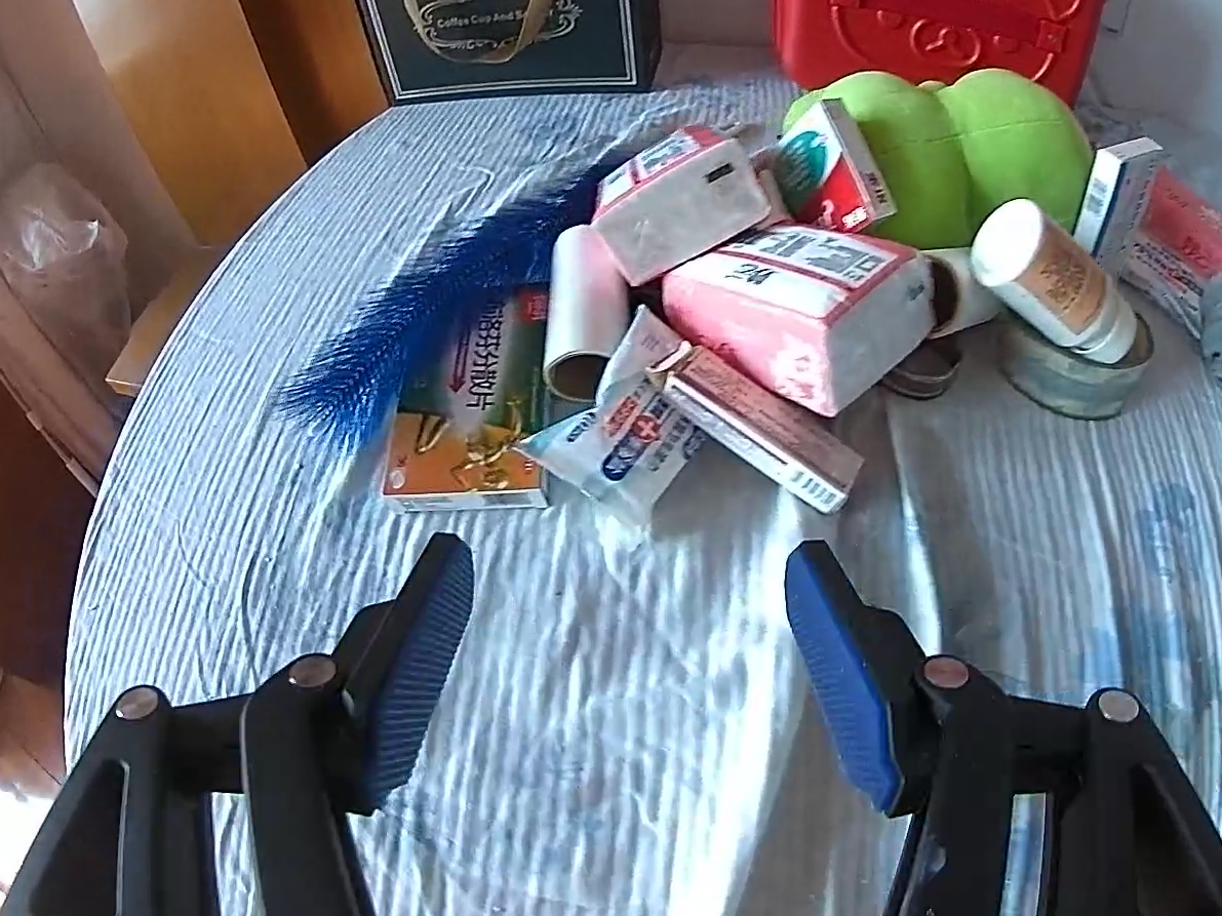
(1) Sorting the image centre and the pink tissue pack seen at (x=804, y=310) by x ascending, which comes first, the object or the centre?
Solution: The centre.
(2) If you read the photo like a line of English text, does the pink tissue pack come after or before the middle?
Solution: After.
